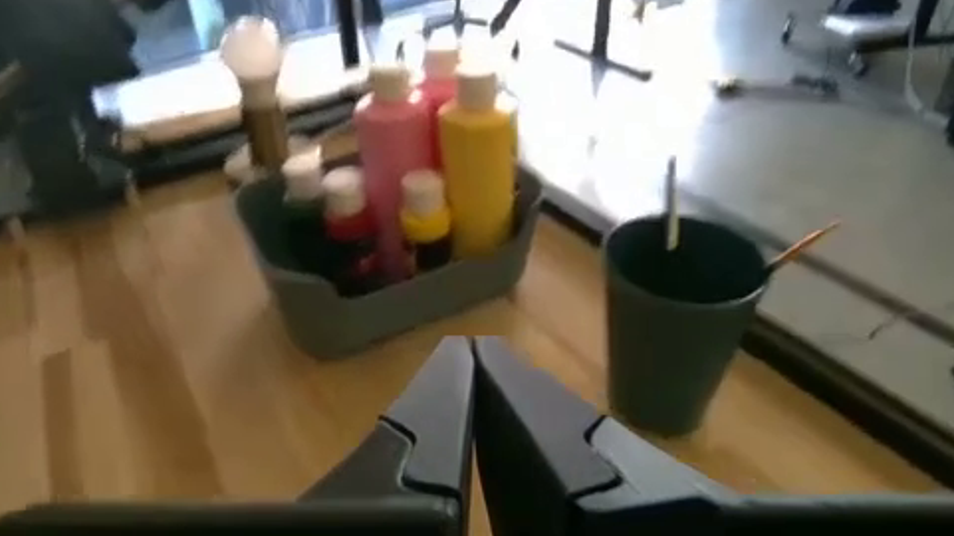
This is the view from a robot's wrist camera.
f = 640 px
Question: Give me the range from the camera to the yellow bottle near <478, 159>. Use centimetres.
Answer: 41.6cm

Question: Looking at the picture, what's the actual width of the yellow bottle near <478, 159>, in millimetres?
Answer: 50mm

